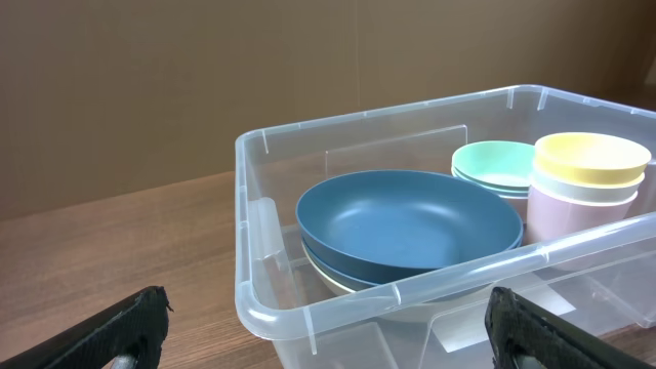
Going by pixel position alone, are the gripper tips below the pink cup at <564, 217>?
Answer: Yep.
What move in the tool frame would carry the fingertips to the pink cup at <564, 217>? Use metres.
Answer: Shift 0.198m right, 0.074m down and 0.166m forward.
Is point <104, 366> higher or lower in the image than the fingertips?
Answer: Point <104, 366> is lower in the image.
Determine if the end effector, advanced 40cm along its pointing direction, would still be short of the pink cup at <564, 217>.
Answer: nope
